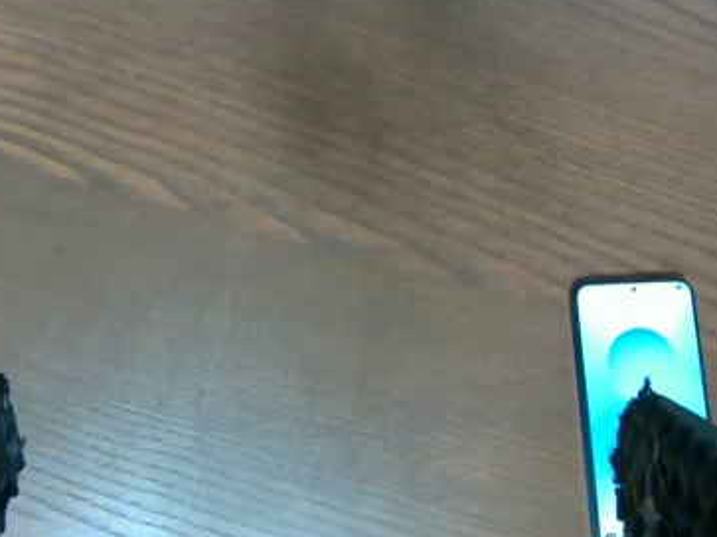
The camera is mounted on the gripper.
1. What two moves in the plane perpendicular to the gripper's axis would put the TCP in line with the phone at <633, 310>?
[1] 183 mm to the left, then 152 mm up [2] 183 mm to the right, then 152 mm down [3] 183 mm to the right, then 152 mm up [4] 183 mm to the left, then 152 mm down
[2]
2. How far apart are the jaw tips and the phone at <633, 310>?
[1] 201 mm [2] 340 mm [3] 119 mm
[2]
